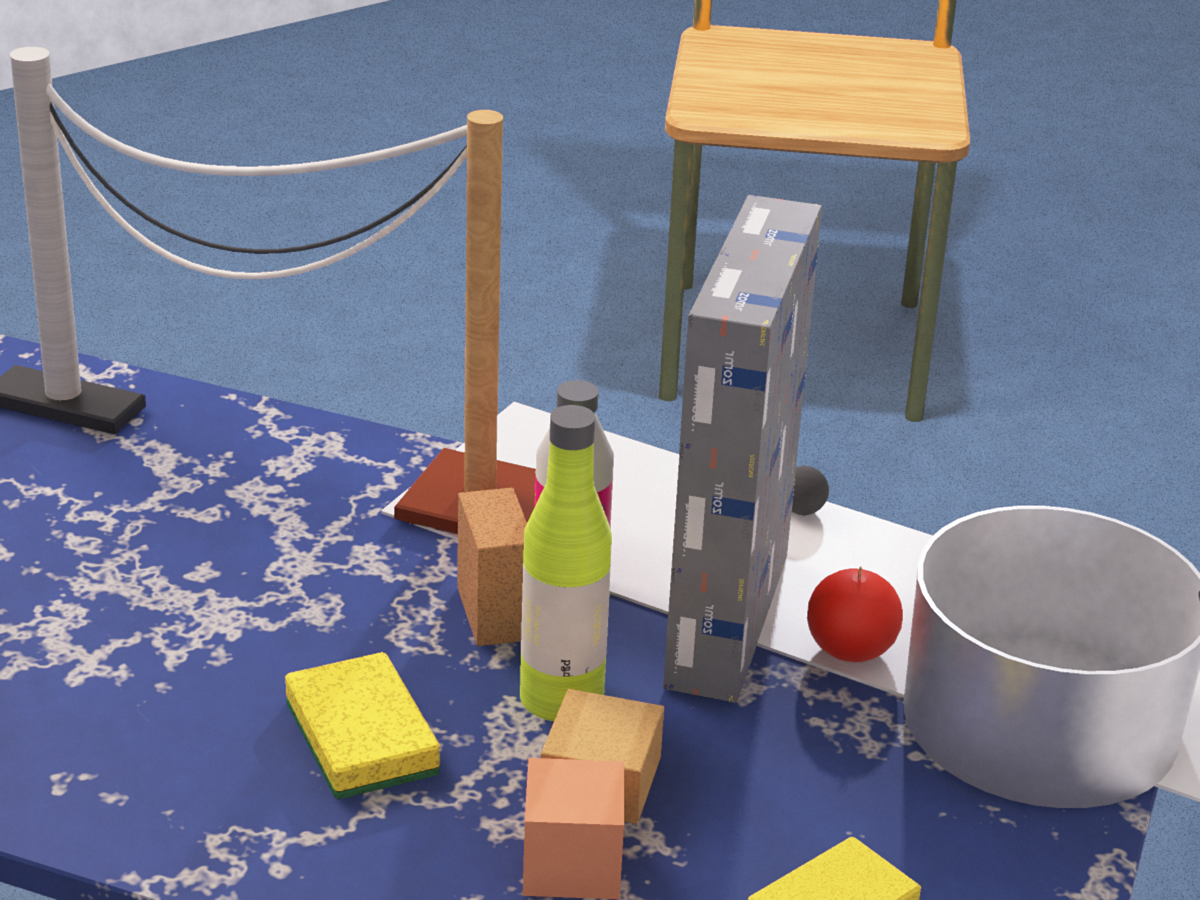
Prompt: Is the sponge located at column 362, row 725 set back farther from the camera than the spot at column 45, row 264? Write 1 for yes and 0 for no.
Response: 0

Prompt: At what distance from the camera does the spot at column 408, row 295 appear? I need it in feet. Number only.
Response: 12.1

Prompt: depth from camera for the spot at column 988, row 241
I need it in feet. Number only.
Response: 13.0

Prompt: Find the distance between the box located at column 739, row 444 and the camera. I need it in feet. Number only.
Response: 4.8

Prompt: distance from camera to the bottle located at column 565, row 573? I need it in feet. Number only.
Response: 4.9

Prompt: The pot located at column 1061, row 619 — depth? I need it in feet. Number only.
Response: 5.4

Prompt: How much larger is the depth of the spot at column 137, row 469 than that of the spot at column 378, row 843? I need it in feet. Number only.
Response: 1.2

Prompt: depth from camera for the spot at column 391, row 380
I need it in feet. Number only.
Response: 11.3

